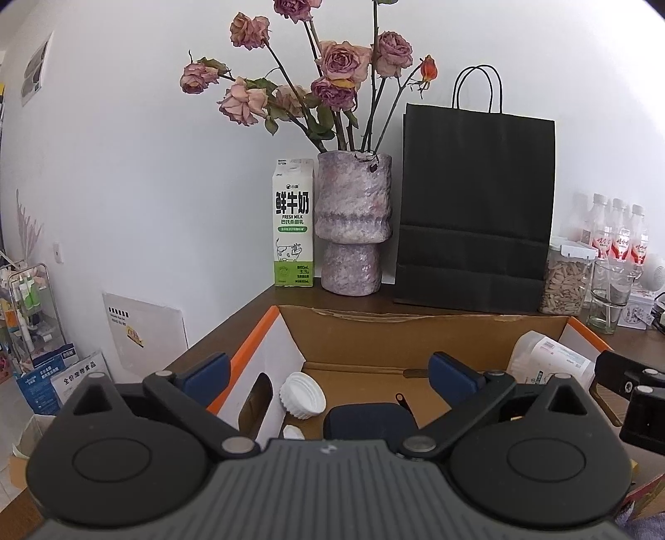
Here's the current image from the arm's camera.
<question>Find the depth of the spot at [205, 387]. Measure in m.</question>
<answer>approximately 0.109 m</answer>
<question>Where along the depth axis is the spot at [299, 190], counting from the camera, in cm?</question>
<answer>approximately 52.1 cm</answer>
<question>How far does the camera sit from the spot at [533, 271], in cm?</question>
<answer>approximately 42.5 cm</answer>
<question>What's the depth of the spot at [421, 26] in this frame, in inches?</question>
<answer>approximately 17.4 in</answer>
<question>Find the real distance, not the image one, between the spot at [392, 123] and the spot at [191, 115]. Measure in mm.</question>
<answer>approximately 485 mm</answer>
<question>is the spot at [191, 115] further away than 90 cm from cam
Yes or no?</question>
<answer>no</answer>
